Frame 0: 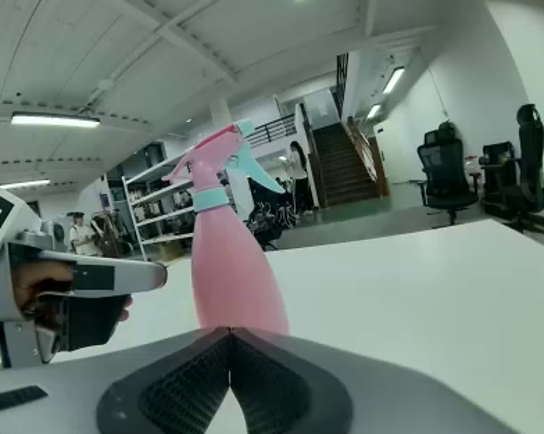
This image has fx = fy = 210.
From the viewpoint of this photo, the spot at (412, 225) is 2.80 m away.
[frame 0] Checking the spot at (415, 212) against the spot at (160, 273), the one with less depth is the spot at (160, 273).
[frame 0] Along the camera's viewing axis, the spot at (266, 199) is 2.93 m out.
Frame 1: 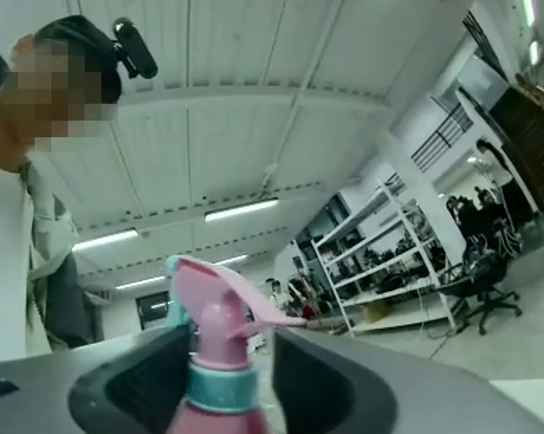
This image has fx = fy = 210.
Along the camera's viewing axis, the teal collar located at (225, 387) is 0.07 m out.
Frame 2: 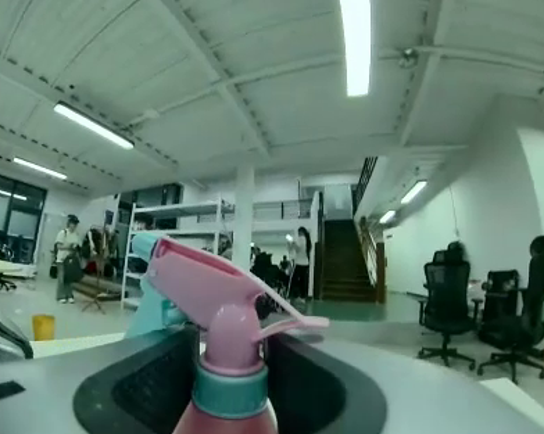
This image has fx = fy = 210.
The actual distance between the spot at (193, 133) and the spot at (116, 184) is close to 2.49 m.
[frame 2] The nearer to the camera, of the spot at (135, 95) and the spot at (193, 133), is the spot at (135, 95).
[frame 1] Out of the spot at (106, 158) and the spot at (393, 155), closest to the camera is the spot at (106, 158).
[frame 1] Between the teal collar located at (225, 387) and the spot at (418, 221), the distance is 3.38 m.
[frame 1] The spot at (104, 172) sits 1.78 m from the camera.
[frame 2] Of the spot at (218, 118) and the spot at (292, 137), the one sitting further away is the spot at (292, 137).
